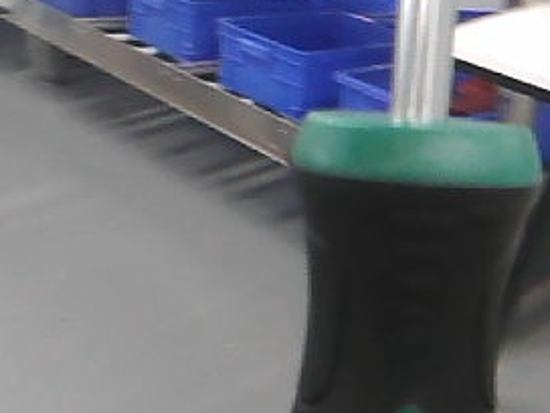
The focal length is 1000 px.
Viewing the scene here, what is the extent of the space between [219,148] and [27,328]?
94.2 cm

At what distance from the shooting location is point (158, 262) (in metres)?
2.33

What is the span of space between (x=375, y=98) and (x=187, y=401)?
0.67 metres

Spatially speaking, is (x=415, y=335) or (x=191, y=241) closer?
(x=415, y=335)

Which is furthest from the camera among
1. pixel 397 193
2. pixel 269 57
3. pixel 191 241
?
pixel 191 241

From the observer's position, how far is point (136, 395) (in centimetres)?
189.3

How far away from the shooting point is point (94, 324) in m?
2.11

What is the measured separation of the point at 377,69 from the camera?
210.1cm

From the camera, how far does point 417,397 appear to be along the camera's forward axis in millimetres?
103

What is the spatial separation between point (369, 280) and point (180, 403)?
1.81 m

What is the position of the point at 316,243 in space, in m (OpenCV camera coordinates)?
(0.005, 0.004, 0.114)

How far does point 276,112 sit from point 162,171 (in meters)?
0.59

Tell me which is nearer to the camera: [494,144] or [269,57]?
[494,144]

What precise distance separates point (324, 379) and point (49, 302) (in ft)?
7.06

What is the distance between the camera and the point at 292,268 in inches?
89.68

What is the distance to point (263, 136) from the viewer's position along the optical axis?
7.246 feet

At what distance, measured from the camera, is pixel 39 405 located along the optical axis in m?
1.88

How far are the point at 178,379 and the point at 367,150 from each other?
1872mm

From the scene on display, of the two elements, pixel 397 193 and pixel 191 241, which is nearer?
pixel 397 193

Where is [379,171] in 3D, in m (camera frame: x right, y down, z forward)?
(0.010, -0.004, 0.099)

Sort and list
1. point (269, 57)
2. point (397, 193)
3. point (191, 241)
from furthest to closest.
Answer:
point (191, 241), point (269, 57), point (397, 193)

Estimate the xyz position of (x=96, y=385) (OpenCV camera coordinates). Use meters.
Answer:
(-0.337, 0.341, 1.930)

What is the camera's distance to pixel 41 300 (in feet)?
7.23
